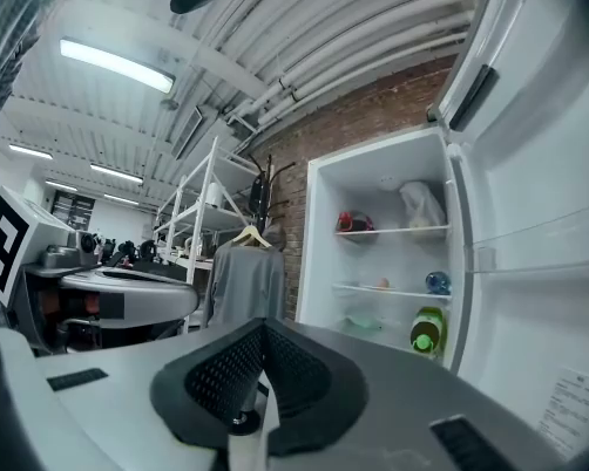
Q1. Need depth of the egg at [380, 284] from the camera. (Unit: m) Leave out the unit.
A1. 0.595

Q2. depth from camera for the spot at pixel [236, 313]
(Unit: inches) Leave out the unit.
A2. 33.0

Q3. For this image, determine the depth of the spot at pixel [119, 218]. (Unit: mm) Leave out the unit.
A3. 3327

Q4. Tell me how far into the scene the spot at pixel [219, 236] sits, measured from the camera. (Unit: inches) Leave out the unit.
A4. 83.2

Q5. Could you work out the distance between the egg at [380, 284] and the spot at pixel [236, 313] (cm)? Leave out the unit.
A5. 68.7

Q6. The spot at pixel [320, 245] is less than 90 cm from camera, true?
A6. yes

